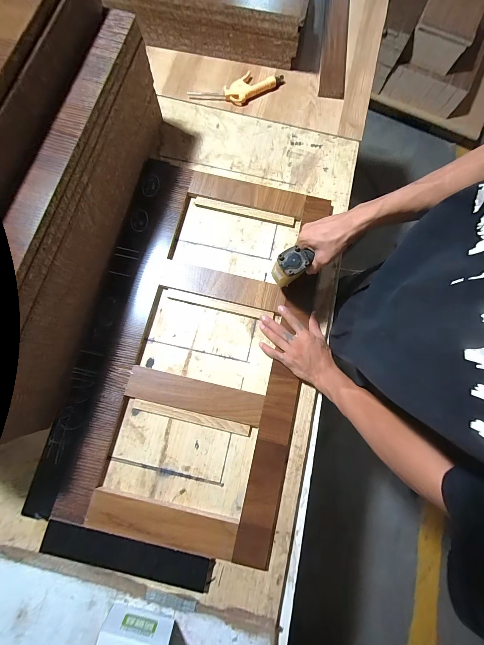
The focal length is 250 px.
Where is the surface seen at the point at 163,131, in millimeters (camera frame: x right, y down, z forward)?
(-197, -479, 640)

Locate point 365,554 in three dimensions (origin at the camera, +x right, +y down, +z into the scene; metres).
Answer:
(0.662, 1.242, 1.361)

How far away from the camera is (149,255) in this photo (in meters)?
0.56

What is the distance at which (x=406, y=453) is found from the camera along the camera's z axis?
12.33 inches

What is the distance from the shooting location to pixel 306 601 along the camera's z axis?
1211 mm

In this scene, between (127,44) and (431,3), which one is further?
(431,3)

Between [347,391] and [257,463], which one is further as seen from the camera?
[257,463]

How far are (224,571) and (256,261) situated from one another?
602mm

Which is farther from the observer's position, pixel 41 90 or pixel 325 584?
pixel 325 584

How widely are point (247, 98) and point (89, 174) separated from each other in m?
0.47

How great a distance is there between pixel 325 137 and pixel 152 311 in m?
0.61

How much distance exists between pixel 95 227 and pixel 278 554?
0.69 meters

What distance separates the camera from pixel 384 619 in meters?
1.21

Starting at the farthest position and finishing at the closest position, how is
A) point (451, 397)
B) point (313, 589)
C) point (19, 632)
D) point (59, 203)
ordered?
point (313, 589) > point (19, 632) > point (59, 203) > point (451, 397)

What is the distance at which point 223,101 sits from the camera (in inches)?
25.97

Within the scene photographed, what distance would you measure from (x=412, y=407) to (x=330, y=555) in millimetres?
1614

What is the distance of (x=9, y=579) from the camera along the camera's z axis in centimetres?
45.0

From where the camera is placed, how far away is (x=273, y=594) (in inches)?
17.92

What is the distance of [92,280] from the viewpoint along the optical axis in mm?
524

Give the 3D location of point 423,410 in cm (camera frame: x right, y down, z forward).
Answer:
(18.0, 8.7, 25.3)

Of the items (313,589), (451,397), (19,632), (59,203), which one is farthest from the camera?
(313,589)

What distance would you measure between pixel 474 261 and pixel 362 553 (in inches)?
69.81

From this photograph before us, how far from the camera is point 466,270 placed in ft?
0.80
